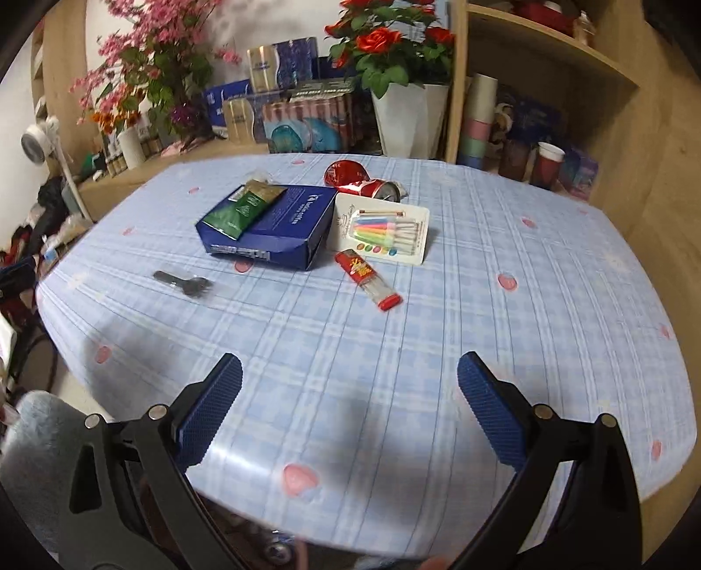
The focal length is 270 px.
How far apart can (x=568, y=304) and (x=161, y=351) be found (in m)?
0.438

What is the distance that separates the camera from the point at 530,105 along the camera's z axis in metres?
0.516

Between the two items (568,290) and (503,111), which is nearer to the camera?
(568,290)

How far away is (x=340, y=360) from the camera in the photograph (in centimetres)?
20.9

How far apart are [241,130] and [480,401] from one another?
92.0 cm

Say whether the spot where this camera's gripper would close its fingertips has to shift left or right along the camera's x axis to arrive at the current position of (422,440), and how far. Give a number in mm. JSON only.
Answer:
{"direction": "right", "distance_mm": 49}

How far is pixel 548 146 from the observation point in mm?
431

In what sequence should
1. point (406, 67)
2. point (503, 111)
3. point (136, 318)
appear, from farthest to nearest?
1. point (503, 111)
2. point (406, 67)
3. point (136, 318)

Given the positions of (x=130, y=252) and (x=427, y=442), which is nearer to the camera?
(x=427, y=442)

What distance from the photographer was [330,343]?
22.0 cm

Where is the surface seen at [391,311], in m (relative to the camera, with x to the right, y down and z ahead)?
(0.036, 0.027, 0.242)

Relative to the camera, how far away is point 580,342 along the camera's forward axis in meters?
0.200

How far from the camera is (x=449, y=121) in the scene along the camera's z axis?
1.493 ft

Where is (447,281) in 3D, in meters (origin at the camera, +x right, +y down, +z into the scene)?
(0.099, 0.000, 0.266)

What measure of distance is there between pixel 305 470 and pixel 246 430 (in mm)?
53

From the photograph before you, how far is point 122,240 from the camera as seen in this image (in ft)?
1.174

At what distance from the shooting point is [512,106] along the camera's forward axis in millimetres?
500

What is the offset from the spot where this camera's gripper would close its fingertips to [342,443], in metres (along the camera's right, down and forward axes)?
(-0.007, 0.074, 0.032)

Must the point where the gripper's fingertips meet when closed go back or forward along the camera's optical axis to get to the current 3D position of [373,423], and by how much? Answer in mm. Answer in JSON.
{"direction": "forward", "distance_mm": 42}

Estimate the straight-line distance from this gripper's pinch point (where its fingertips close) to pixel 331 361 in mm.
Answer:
85

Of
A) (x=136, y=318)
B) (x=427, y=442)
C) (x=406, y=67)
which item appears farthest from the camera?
(x=406, y=67)

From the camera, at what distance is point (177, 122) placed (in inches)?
30.57

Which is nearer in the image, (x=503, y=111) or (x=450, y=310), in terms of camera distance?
(x=450, y=310)

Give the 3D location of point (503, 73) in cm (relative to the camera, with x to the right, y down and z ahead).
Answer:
(44.5, -60.8, 51.7)

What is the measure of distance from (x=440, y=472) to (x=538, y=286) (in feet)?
0.748

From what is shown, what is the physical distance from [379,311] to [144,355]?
239 mm

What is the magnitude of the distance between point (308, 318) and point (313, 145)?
46.3 cm
